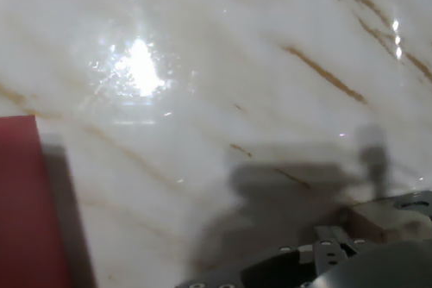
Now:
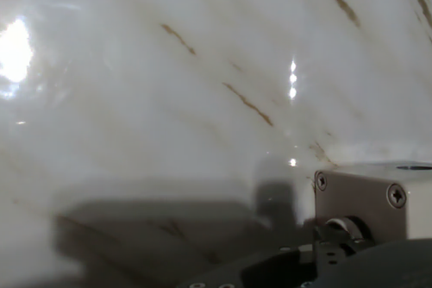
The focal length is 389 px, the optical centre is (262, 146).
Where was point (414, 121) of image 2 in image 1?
[427, 159]
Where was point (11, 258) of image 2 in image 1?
[176, 284]
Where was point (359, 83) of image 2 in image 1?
[373, 143]
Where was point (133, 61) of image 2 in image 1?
[218, 170]
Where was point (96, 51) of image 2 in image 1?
[198, 170]
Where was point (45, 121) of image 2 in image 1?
[180, 213]
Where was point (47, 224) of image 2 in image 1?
[190, 265]
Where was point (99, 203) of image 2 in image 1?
[213, 251]
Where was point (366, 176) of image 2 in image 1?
[366, 224]
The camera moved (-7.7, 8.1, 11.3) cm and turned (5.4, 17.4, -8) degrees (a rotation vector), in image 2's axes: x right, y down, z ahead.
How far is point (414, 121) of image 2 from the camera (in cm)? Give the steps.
In image 1: (427, 159)
Lens distortion: small
Corrected for the turn = (427, 159) rotated by (-5.4, -17.4, 8) degrees = (296, 207)
Shift in x = 296 − 414 = -118 px
Pixels from centre = 296 − 262 = 34 px
Depth = (focal length × move right − pixels from centre × move ahead) ÷ shift = (389 × (-7.7) − 34 × 11.3) ÷ (-118) = (-2995.3 − 384.2) ÷ (-118) = -3379.5 ÷ (-118) = 28.6 cm
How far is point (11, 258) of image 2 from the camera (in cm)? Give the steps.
In image 1: (176, 284)
Lens distortion: small
Corrected for the turn = (176, 284) rotated by (-5.4, -17.4, 8) degrees = (6, 324)
Shift in y = 324 − 258 = 66 px
Pixels from centre = 324 − 146 = 178 px
Depth = (focal length × move down − pixels from centre × move ahead) ÷ shift = (389 × 8.1 − 178 × 11.3) ÷ 66 = (3150.9 − 2011.4) ÷ 66 = 1139.5 ÷ 66 = 17.3 cm
